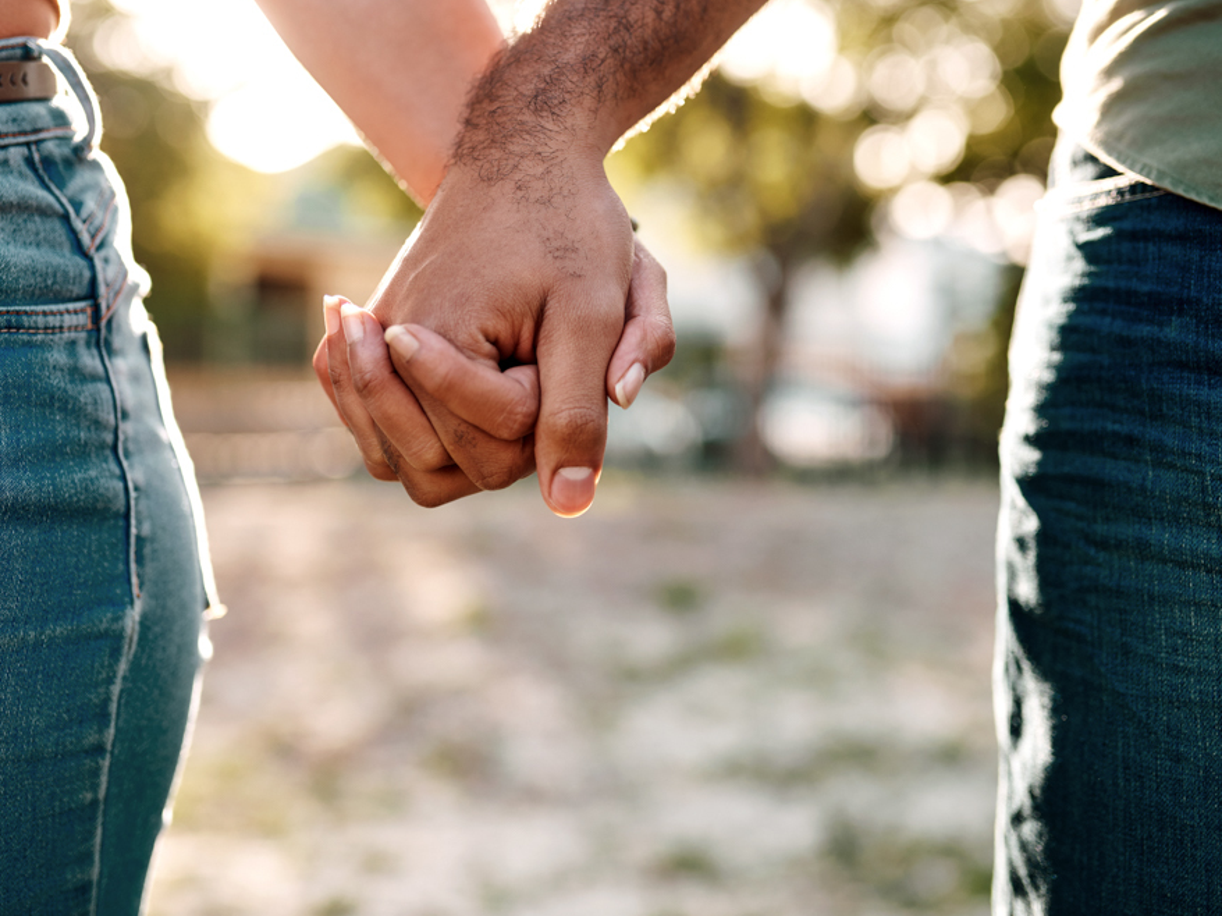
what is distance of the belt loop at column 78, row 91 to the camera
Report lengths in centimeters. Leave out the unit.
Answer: 72.2
